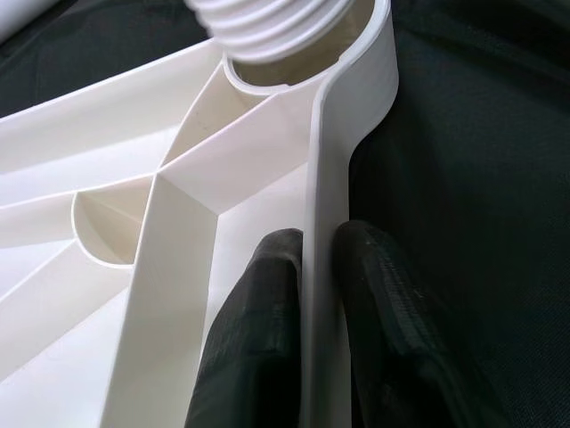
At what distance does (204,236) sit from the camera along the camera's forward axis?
0.474 ft

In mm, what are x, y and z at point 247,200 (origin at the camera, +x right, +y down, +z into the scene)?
(-17, -6, 148)

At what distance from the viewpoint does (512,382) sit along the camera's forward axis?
8.5cm

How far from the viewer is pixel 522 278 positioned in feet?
0.30

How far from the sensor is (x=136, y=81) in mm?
168

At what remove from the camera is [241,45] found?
10.6 centimetres

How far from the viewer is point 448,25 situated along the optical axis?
128 mm

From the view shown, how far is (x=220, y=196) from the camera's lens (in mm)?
145

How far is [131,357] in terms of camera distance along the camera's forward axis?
0.10 m

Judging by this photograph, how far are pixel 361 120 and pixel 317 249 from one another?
2.33 inches

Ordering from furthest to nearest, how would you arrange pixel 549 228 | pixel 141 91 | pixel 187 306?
pixel 141 91 > pixel 187 306 > pixel 549 228

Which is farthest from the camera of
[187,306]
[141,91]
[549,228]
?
[141,91]

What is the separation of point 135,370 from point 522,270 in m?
0.11

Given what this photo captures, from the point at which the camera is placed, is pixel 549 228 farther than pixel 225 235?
No

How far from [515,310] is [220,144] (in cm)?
10.1

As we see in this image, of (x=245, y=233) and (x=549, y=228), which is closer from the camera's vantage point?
(x=549, y=228)

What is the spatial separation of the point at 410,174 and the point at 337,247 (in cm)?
4.7

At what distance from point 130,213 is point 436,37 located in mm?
136

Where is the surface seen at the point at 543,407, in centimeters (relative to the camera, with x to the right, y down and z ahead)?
(5.7, 4.3, 8.1)

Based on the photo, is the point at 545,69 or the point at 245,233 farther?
the point at 245,233

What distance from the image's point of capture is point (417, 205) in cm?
11.1

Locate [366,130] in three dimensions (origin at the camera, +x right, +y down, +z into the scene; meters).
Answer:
(0.026, -0.029, 0.122)

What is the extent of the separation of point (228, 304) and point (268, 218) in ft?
0.23
